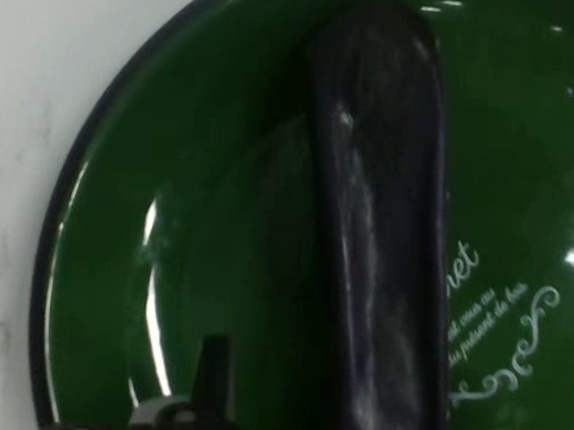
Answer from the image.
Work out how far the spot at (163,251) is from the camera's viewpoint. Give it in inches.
It's roughly 9.5 inches from the lens.

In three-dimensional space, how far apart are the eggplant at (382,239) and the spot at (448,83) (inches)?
2.6 inches or so.

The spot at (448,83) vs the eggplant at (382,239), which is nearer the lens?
Pretty sure it's the eggplant at (382,239).

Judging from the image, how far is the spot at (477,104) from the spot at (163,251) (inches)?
Somewhere around 4.3 inches.

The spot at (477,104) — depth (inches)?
It's 9.9 inches away.

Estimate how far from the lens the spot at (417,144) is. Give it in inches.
Roughly 8.6 inches.

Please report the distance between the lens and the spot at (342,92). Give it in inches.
Roughly 8.7 inches.

